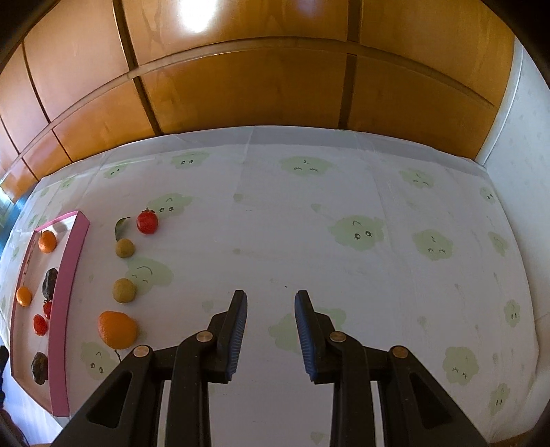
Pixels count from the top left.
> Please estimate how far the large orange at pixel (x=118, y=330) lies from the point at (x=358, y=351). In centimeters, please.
19.0 centimeters
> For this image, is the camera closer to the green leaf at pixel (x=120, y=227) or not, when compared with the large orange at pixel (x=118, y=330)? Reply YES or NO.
NO
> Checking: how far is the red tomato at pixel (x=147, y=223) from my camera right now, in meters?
0.221 meters
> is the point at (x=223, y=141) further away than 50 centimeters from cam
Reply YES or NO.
NO
